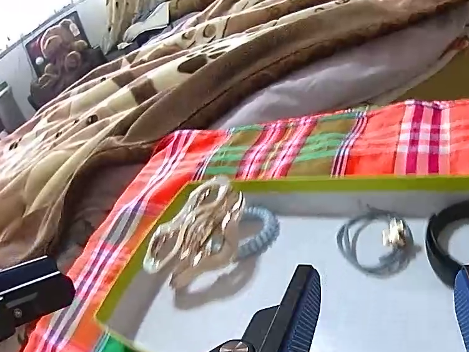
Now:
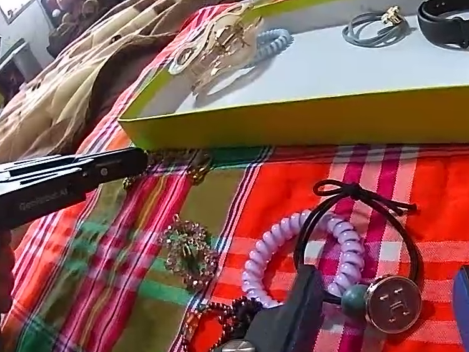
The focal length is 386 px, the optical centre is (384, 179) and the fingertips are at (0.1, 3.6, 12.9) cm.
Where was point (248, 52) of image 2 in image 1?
[230, 250]
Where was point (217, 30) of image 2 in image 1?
[193, 217]
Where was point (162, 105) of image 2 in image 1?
[138, 293]
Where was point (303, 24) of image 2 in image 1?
[291, 206]
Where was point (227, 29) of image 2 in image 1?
[204, 220]
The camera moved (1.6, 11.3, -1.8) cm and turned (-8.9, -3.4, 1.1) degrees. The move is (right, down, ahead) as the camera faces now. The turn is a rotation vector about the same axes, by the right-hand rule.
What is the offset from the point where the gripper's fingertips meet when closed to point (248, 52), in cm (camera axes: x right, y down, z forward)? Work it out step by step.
In image 1: (230, 250)
Lens distortion: too large to triangulate
Depth ≈ 28.3 cm
Right of the camera ≈ -10.8 cm
Down from the camera ≈ -10.2 cm
From the fingertips = (right, down, depth) − fingertips = (-10.8, -10.2, 28.3) − (0.1, 3.6, 12.9) = (-10.9, -13.8, 15.4) cm
Is that point where the fingertips would close? no
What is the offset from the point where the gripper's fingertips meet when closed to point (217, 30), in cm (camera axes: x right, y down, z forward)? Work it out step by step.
In image 1: (193, 217)
Lens distortion: too large to triangulate
Depth ≈ 26.6 cm
Right of the camera ≈ -13.1 cm
Down from the camera ≈ -11.7 cm
From the fingertips = (right, down, depth) − fingertips = (-13.1, -11.7, 26.6) − (0.1, 3.6, 12.9) = (-13.2, -15.3, 13.7) cm
Is that point where the fingertips would close? no
